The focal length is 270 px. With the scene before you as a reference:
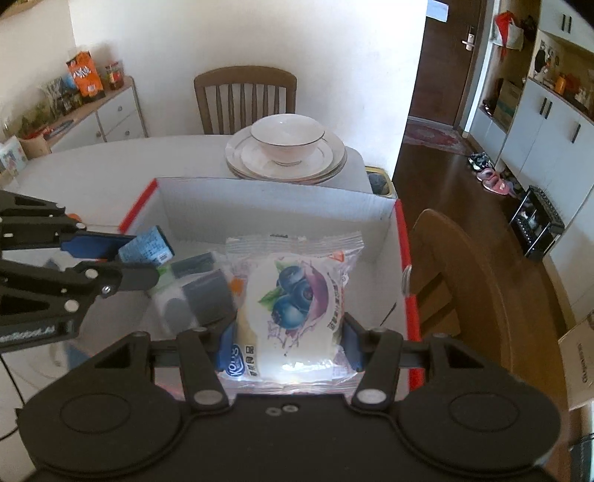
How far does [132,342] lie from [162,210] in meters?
0.261

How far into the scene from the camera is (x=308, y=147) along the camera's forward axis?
36.4cm

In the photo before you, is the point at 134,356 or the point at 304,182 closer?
the point at 134,356

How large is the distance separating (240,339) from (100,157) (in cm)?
63.9

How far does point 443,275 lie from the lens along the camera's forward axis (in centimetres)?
36.1

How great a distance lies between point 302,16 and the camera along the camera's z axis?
71.9cm

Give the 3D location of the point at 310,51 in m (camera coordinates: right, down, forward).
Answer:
(0.080, -0.759, 0.834)

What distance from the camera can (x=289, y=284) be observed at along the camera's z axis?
11.8cm

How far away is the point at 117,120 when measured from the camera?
0.920 m

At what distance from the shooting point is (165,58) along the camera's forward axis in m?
0.862

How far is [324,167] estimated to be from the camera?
397 mm

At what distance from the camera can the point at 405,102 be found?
946 millimetres

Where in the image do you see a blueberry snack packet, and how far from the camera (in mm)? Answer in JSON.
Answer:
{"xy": [293, 296], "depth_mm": 115}

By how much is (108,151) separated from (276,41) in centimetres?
73.1

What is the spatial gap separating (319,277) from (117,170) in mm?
535

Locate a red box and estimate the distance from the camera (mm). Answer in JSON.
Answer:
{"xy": [407, 300], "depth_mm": 186}

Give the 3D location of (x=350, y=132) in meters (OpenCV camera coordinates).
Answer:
(0.266, -0.520, 1.095)

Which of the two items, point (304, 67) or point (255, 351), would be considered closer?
point (255, 351)

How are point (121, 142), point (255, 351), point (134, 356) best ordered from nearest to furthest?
point (134, 356), point (255, 351), point (121, 142)
